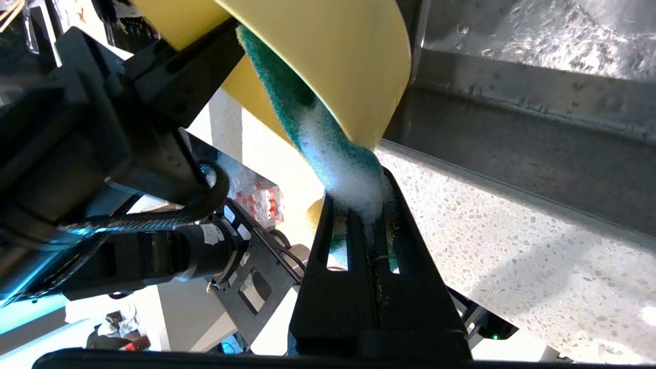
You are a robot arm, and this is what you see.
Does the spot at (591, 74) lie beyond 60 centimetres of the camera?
No.
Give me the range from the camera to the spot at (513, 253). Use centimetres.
23.6 centimetres.
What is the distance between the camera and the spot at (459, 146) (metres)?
0.296 metres.
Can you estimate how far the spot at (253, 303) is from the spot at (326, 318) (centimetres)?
50.2 centimetres.
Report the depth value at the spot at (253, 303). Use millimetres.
529 millimetres.
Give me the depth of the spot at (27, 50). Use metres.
0.935 metres.
